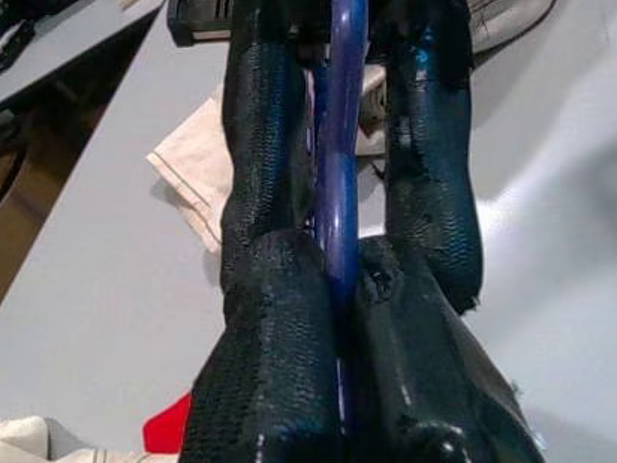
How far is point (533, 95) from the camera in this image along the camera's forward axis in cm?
43.7

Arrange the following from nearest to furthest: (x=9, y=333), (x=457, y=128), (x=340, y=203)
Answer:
1. (x=340, y=203)
2. (x=457, y=128)
3. (x=9, y=333)

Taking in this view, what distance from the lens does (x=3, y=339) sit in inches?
25.65

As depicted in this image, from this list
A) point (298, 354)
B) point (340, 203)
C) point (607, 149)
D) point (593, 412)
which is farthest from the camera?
point (607, 149)

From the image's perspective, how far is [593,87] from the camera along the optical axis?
41.2 centimetres

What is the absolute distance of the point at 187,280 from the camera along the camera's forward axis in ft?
1.713

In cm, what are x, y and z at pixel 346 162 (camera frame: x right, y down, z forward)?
(0.6, -1.0, 9.1)

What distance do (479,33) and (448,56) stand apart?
0.371m

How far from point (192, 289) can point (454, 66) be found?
0.410 meters

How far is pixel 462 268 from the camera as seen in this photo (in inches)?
4.27

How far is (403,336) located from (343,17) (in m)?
0.048

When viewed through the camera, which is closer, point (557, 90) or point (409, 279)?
point (409, 279)

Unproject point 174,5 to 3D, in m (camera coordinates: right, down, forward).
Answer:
(-0.044, -0.074, 0.194)

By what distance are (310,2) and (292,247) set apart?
85mm

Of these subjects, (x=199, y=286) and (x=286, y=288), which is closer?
(x=286, y=288)

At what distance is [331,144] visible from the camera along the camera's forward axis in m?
0.092

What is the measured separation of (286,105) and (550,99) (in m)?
0.346

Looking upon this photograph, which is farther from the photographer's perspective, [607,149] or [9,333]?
[9,333]

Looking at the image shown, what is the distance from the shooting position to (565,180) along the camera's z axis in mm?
378

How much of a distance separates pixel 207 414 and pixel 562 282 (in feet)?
1.028

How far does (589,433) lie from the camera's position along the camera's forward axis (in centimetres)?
28.7

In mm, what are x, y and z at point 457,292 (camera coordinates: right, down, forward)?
(26, 11, 108)

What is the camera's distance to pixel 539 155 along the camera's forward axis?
401 mm
